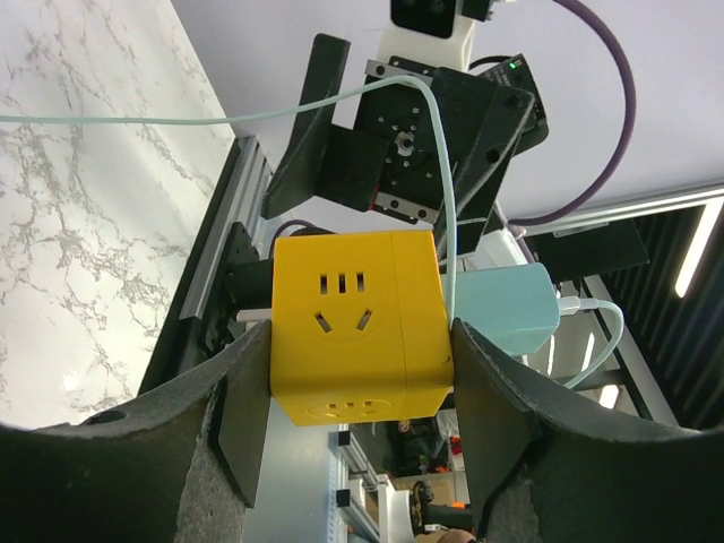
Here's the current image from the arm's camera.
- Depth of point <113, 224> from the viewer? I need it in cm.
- Estimated at 36.0 cm.
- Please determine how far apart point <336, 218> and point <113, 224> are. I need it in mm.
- About 532 mm, straight-line.
